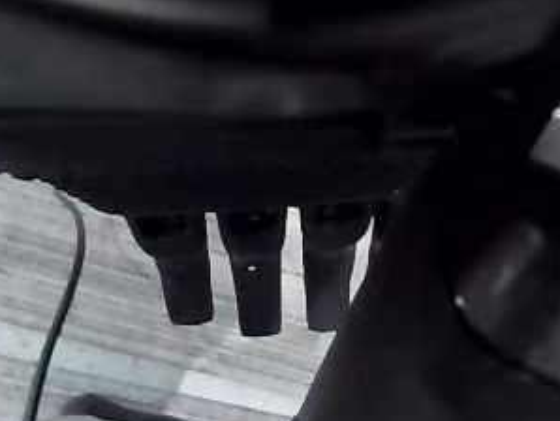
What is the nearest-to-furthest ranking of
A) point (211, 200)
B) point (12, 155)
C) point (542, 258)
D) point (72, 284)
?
point (542, 258), point (12, 155), point (211, 200), point (72, 284)

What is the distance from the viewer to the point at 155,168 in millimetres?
75

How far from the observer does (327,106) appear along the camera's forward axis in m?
0.059

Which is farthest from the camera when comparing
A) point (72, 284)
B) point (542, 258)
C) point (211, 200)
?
point (72, 284)

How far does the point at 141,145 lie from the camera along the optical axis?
70mm

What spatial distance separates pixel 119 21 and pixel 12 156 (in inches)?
1.00

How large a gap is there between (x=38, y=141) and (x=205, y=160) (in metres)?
0.019

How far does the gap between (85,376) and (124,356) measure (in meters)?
0.045

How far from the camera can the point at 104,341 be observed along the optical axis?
23.18 inches

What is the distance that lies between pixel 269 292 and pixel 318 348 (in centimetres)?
45.2

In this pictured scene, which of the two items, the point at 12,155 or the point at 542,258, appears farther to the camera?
the point at 12,155

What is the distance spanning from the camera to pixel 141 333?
0.593m

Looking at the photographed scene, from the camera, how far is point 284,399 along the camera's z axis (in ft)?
1.949

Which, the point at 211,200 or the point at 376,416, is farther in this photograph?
the point at 211,200

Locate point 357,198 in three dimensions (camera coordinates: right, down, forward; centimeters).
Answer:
(1.2, -0.2, 8.9)

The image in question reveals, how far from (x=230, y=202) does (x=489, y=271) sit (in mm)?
52

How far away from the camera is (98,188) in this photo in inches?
3.46

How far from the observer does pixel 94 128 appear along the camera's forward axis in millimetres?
67

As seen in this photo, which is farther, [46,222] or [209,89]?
[46,222]

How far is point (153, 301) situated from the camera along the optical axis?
598 millimetres

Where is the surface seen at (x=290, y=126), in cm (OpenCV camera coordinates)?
(0.1, -0.9, 6.3)

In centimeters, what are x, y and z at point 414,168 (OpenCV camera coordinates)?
(1.7, -0.5, 7.3)

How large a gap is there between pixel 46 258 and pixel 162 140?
577 millimetres
